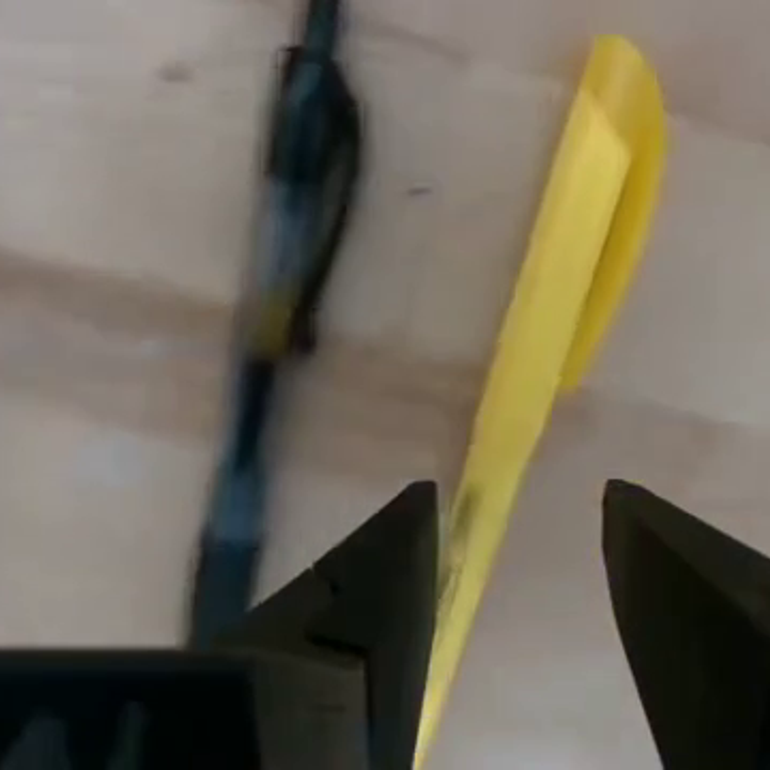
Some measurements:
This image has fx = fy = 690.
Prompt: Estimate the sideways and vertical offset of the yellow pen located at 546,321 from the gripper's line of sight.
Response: 4 millimetres to the right / 26 millimetres up

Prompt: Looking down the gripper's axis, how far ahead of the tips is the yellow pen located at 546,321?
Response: around 12 millimetres

